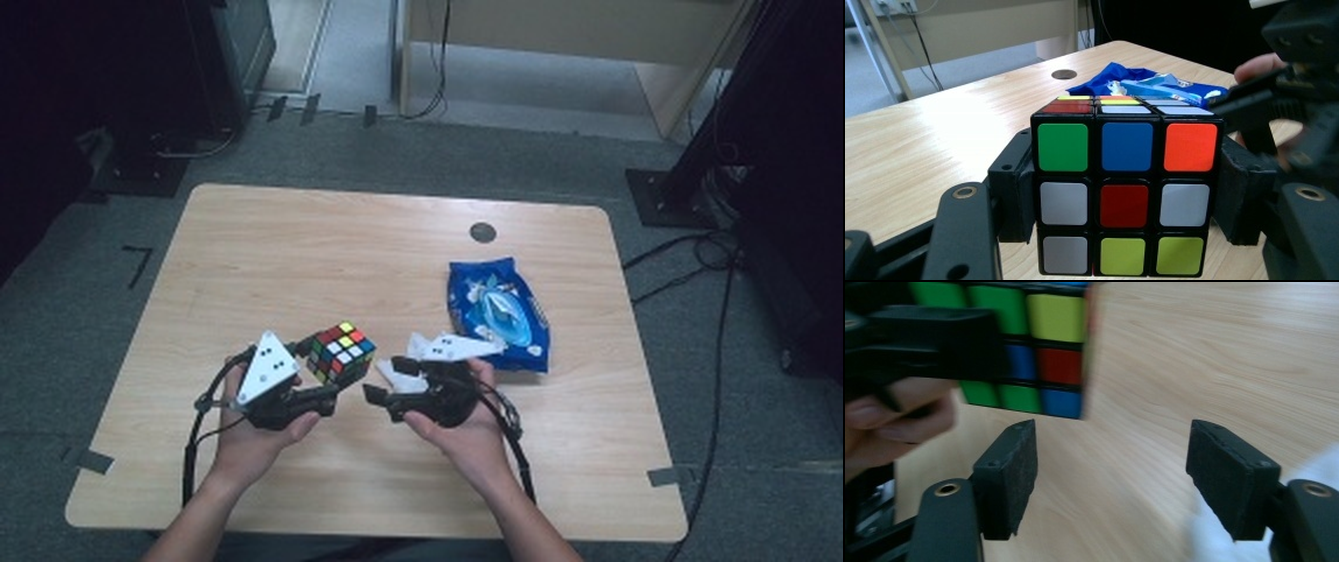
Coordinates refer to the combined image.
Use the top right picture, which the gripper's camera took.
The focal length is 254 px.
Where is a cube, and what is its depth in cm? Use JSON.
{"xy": [1122, 193], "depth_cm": 8.0}
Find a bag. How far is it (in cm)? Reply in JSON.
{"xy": [1142, 88], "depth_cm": 33.5}
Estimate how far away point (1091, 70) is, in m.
0.51
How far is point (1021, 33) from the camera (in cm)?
161.0
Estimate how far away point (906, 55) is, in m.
1.26
